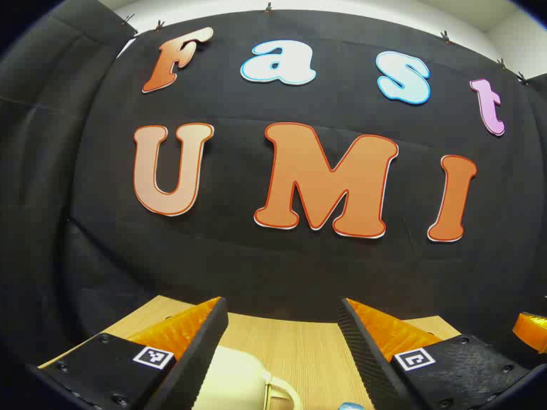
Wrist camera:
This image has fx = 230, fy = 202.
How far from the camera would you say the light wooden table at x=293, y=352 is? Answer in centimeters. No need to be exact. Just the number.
56
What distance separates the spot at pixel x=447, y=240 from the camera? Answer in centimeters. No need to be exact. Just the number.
59
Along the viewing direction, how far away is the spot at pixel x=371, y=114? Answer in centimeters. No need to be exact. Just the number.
57
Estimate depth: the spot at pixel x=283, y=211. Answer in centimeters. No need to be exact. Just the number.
63
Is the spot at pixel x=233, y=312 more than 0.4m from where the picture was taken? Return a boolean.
True
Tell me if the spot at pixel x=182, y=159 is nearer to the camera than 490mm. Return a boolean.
False
